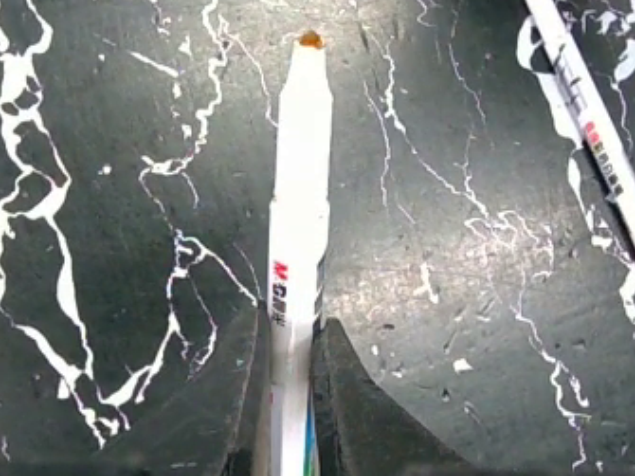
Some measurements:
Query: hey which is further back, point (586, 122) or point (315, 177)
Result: Point (586, 122)
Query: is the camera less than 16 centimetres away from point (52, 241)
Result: No
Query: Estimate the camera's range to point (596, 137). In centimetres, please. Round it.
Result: About 27 centimetres
